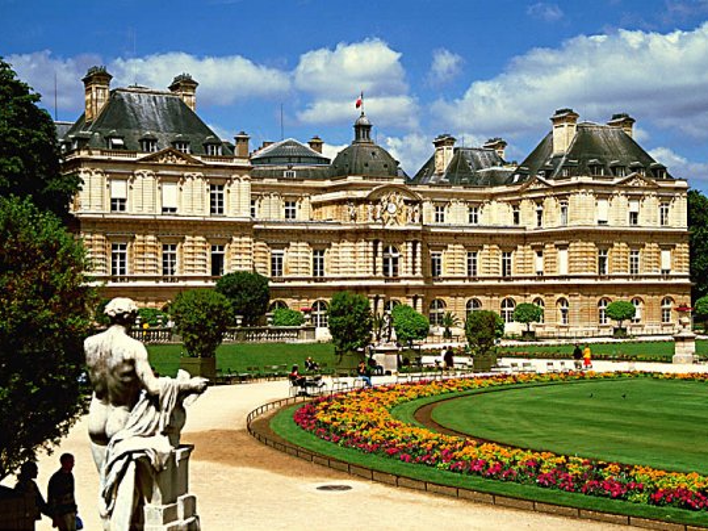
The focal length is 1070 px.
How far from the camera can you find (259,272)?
74.3 meters

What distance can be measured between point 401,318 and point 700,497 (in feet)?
133

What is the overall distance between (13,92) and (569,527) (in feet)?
131

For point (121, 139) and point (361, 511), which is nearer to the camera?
point (361, 511)

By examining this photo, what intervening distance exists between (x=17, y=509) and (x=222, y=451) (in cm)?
1094

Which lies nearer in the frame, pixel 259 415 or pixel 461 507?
pixel 461 507

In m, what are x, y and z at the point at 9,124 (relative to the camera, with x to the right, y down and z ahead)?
(-16.05, -6.59, 49.99)

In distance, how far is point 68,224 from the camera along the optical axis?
62.9 m

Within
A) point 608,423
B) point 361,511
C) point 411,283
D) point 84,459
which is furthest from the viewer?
point 411,283

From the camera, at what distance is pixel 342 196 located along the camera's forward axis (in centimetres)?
7995

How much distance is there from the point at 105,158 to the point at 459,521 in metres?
50.6

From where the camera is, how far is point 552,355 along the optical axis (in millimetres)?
59276

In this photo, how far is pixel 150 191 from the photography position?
66808 mm

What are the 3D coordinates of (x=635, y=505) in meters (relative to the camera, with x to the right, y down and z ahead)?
(5.28, 4.51, 20.03)

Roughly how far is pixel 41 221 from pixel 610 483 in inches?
493

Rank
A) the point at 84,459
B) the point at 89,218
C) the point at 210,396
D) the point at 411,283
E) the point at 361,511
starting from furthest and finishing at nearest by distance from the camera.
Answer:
the point at 411,283 > the point at 89,218 > the point at 210,396 > the point at 84,459 > the point at 361,511

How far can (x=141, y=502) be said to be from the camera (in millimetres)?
11349

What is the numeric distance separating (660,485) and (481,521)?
157 inches

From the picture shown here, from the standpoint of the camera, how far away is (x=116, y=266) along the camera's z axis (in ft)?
218

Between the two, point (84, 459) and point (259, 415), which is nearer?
point (84, 459)

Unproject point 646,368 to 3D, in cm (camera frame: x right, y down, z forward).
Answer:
(1448, 510, 5268)

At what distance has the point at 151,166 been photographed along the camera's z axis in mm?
66744

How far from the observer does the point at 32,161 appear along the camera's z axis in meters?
50.3
